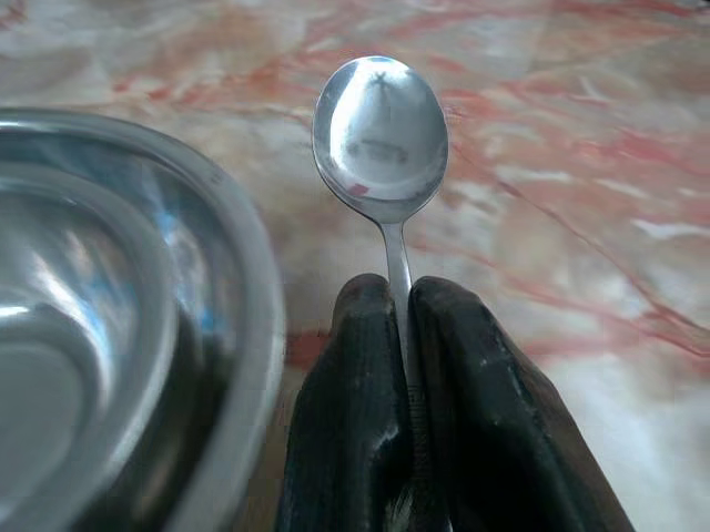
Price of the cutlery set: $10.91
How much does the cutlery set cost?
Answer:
$10.91
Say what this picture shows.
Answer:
A black two-fingered gripper holds a metal spoon above a marbled surface, next to nested metal bowls.
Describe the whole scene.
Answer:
Two dark gripper fingers reach in from the bottom and pinch the handle of a shiny metal spoon. Nested metal bowls sit on the left, partly cut off by the frame. The surface below has a marbled pattern in cream, grey and reddish tones.
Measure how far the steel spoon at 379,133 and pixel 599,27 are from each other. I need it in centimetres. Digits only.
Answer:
31.7
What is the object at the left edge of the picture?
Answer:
It is a shiny metal bowl with a smaller one nested inside it.
